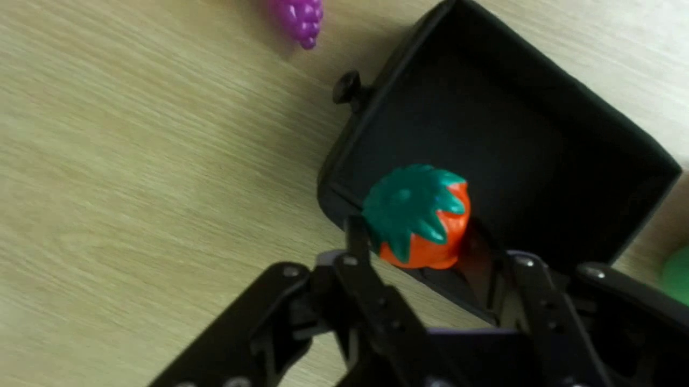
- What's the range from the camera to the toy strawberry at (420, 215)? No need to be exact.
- Somewhere near 15 centimetres.
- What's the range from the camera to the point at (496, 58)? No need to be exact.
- Somewhere near 24 centimetres.
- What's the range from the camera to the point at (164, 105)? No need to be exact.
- Somewhere near 28 centimetres.
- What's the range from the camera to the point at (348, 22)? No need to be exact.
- Somewhere near 27 centimetres.
